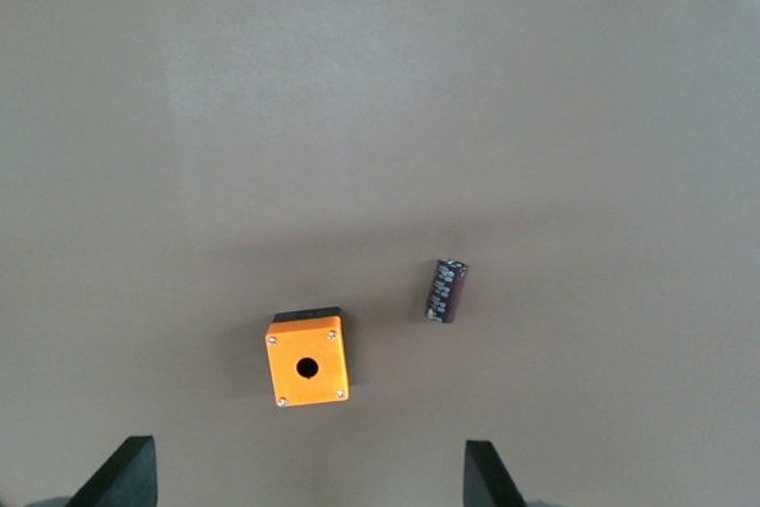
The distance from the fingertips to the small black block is 39 cm.
